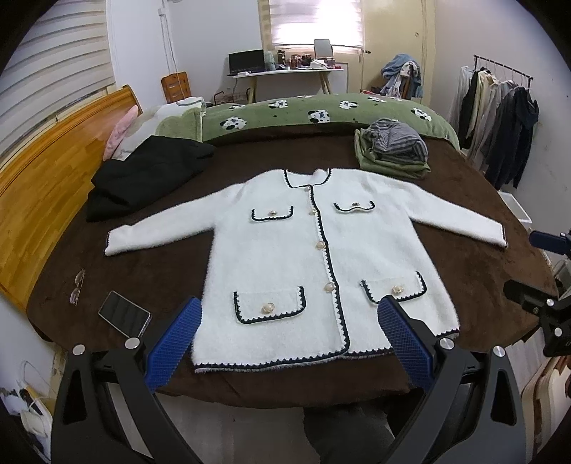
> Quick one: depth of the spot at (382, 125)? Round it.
It's roughly 75 centimetres from the lens.
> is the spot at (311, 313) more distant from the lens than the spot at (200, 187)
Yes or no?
No.
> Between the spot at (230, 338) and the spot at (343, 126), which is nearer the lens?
The spot at (230, 338) is the nearer one.
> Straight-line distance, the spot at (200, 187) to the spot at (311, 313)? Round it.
About 56 centimetres, straight-line.
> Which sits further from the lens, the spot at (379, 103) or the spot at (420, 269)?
I think the spot at (379, 103).
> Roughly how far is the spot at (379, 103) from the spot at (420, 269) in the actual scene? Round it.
Just about 92 centimetres.
